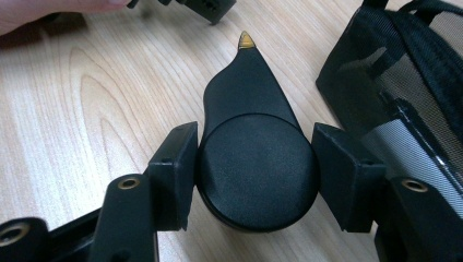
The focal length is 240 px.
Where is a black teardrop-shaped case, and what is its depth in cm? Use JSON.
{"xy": [258, 180], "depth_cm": 8.6}
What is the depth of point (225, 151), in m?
0.091
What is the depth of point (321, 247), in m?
0.127
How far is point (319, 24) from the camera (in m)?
0.204
